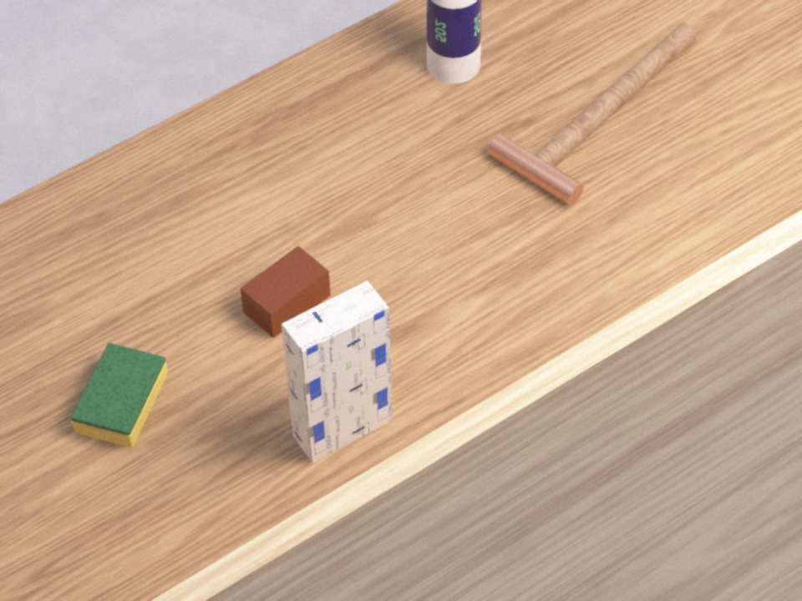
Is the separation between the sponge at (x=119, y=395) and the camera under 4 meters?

Yes

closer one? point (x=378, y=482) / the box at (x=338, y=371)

Point (x=378, y=482) is the nearer one.

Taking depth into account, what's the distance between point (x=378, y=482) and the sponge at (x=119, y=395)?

Straight line: 0.70 meters.

